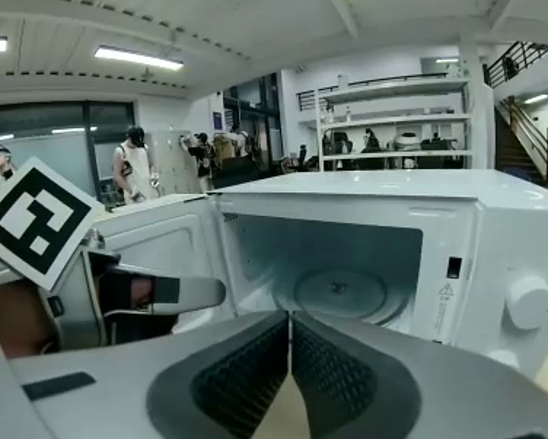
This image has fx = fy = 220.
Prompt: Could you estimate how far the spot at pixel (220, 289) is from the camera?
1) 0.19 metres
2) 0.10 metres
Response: 1)

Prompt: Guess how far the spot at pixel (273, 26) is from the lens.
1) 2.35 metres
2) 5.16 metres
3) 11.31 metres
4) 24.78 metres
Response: 1)

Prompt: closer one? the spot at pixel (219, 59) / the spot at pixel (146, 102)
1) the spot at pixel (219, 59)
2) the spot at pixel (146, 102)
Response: 1)

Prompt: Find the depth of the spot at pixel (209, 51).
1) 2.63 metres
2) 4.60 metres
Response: 1)

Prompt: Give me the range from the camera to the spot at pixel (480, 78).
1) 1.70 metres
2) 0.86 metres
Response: 1)

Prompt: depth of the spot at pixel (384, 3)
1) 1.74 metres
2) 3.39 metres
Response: 1)

